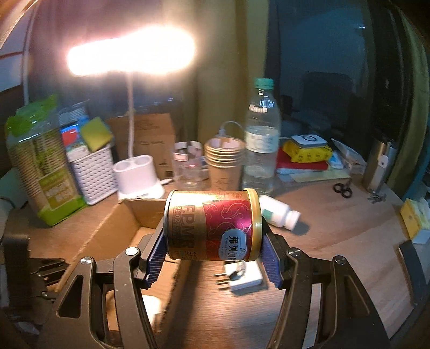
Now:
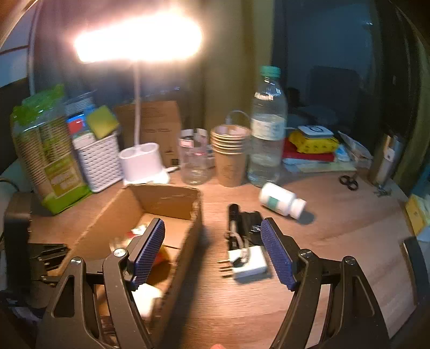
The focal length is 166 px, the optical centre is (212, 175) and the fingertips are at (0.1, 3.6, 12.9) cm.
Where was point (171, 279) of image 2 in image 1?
[170, 295]
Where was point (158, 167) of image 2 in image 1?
[152, 180]
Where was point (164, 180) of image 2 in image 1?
[159, 193]
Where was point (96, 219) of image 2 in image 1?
[93, 234]
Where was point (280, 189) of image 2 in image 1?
[274, 201]
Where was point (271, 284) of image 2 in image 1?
[267, 295]
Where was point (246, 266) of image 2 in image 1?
[242, 279]
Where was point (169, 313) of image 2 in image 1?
[169, 327]
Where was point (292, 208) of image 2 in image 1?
[286, 220]
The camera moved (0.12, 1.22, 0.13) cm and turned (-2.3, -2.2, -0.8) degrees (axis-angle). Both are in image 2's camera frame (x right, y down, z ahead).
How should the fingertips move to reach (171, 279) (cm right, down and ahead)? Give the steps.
Match in image 1: (170, 295)
Lens distortion: too large to triangulate
Depth by eye ≈ 12.0 cm
Right of the camera ≈ -3.5 cm
Down from the camera ≈ 9.0 cm
From the fingertips = (right, down, depth) − fingertips = (-3.5, 9.0, 12.0) − (0.1, 3.6, 12.9) = (-3.6, 5.4, -0.9) cm
If I closed now, would that point be between the fingertips? no
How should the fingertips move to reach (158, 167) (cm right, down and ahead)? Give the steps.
Match in image 1: (152, 180)
Lens distortion: small
Without the rotation = (152, 180) rotated by (2.3, 2.2, 0.8) degrees = (159, 173)
Shift in y = 173 − 167 = 6 px, too small to triangulate
Depth by eye ≈ 35.5 cm
Right of the camera ≈ -12.0 cm
Down from the camera ≈ -1.7 cm
From the fingertips = (right, down, depth) − fingertips = (-12.0, -1.7, 35.5) − (0.1, 3.6, 12.9) = (-12.1, -5.3, 22.6) cm
If I closed now, would that point be between the fingertips? no
